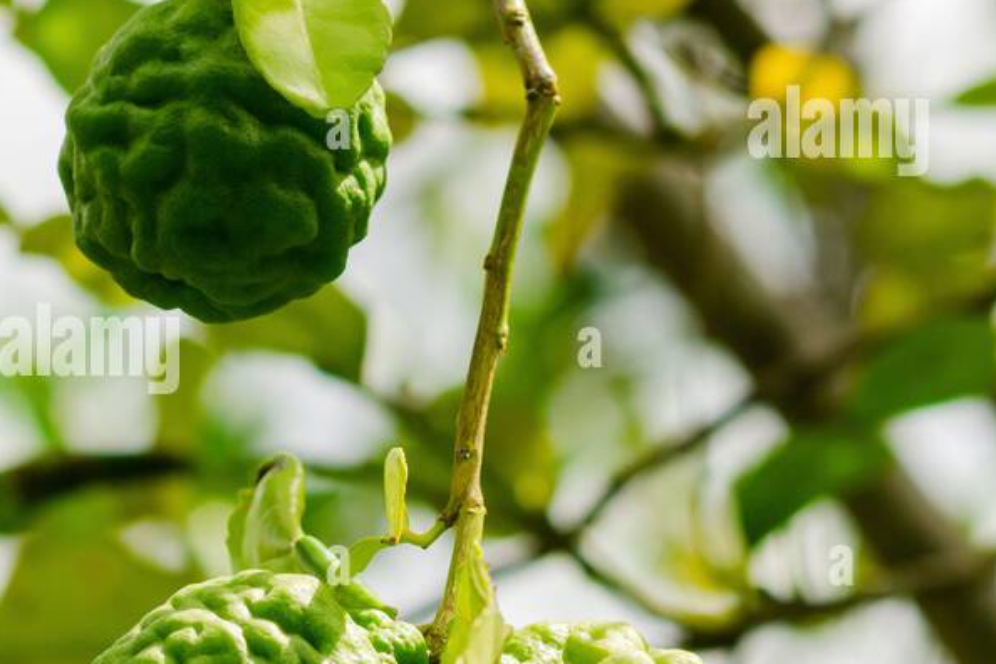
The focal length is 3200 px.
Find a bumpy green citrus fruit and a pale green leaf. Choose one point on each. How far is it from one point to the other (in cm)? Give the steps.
Bumpy green citrus fruit: pixel (212, 168), depth ≈ 45.7 cm
Pale green leaf: pixel (307, 10), depth ≈ 43.6 cm
Gap across the image ≈ 2.3 cm
Depth gap = 45.7 - 43.6 = 2.1 cm
Total distance = √(gap across the image² + depth gap²) = √(2.3² + 2.1²) = 3.1 cm
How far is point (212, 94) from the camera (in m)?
0.459
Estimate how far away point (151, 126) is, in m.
0.460
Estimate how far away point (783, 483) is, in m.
0.735
